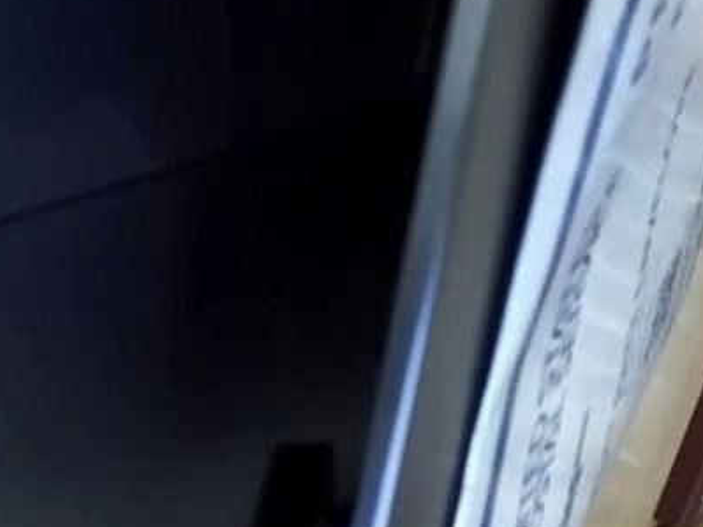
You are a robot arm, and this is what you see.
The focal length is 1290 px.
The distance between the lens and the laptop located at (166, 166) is twenty centimetres.
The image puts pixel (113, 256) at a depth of twenty centimetres.
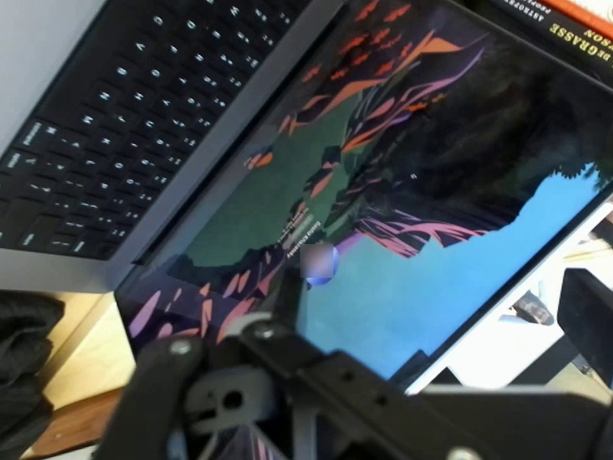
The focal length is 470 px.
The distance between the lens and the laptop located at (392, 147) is twenty-nine centimetres.
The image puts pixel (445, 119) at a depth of twenty-seven centimetres.
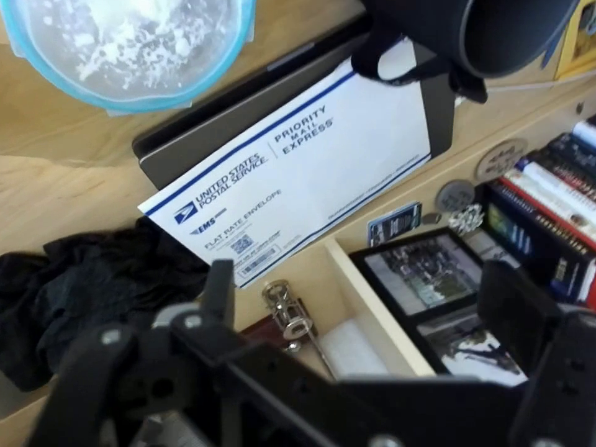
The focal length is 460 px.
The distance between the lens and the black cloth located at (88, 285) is forty-four centimetres.
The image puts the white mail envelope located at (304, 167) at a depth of fifty-one centimetres.
